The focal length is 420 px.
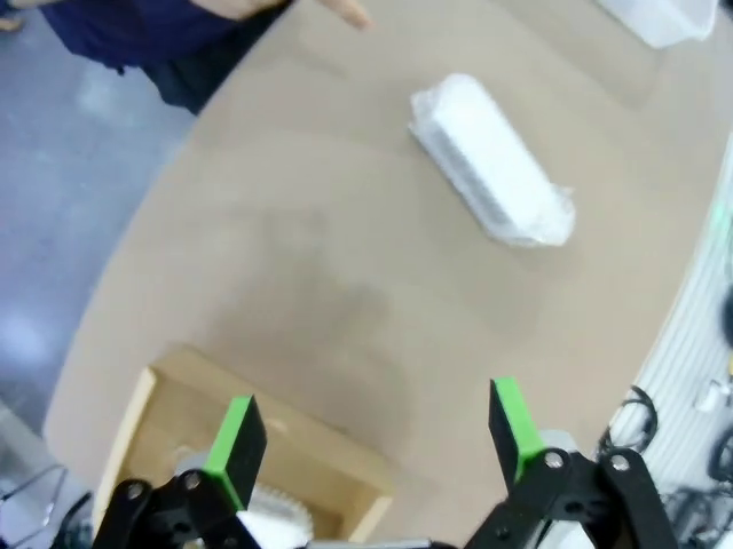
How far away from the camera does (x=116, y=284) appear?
0.388 m

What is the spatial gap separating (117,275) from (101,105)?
4.334 feet

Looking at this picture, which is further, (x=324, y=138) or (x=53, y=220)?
(x=53, y=220)

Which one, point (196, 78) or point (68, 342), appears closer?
point (196, 78)

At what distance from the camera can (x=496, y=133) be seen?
336mm

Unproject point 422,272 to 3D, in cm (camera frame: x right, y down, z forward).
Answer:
(5.3, -0.9, 41.4)

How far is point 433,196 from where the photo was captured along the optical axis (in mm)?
412

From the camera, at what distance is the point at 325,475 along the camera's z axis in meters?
0.413

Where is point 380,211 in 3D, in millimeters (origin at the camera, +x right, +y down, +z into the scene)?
(11, -70, 408)

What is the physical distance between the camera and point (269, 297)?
40.3 centimetres

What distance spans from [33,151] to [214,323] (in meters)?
1.562

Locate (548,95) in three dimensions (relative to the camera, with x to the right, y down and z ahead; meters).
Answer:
(0.207, -0.216, 0.418)

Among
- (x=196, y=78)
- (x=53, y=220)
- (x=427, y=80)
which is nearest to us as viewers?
(x=427, y=80)

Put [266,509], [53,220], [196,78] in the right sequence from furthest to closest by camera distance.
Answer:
1. [53,220]
2. [196,78]
3. [266,509]

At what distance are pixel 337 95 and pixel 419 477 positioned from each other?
42.1cm

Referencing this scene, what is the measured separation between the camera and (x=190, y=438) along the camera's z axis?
39.8 centimetres

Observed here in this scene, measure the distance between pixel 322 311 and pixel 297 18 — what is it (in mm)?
322

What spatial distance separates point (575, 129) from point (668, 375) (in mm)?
490

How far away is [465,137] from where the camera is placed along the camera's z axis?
336 mm

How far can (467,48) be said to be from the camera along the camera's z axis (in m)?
0.408

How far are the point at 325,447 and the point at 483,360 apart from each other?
0.612ft

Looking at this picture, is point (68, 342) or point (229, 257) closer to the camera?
point (229, 257)

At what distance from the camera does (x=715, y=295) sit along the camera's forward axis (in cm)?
60.6
